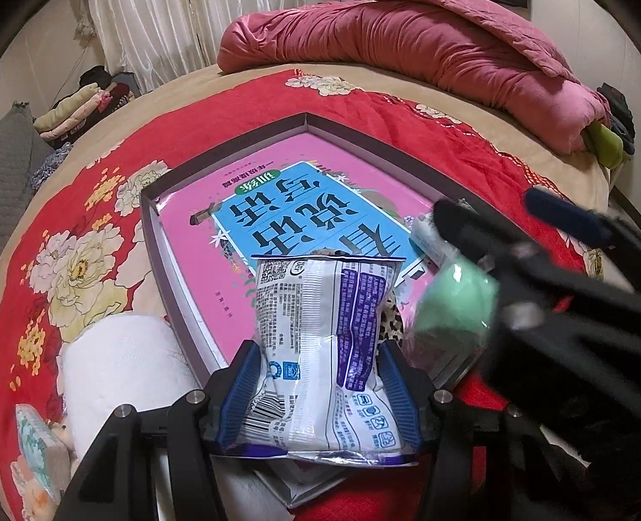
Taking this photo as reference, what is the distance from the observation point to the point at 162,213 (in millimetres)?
234

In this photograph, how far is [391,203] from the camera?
0.218 meters

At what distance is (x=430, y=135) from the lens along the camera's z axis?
28.5 cm

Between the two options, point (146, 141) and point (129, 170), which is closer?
point (129, 170)

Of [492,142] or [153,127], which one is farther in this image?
[153,127]

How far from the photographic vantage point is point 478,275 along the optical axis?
10.9 cm

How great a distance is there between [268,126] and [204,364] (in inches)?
10.66

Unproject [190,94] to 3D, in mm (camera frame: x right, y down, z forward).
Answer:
(-432, -565, 662)

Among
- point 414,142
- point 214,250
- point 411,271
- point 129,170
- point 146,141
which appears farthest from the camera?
point 146,141

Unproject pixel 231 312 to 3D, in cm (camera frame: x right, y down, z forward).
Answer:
(-5.9, 3.4, 16.4)

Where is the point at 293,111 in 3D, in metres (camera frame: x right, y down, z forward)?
(-0.045, -0.250, 0.385)

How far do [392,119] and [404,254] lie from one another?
0.776ft

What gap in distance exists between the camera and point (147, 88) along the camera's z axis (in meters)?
1.650

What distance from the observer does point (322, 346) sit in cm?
10.7

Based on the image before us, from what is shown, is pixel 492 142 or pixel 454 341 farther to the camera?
pixel 492 142

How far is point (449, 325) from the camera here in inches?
4.25

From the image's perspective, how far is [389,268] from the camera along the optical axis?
0.118 metres

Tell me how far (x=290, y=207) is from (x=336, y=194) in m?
0.042

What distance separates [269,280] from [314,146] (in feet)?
0.721

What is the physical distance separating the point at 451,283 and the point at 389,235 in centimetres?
8.7

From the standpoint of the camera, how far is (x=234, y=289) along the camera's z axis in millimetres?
175

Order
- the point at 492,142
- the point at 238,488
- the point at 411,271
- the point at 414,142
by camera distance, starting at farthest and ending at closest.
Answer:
the point at 492,142 > the point at 414,142 > the point at 411,271 > the point at 238,488

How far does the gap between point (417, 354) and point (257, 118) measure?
0.421 m
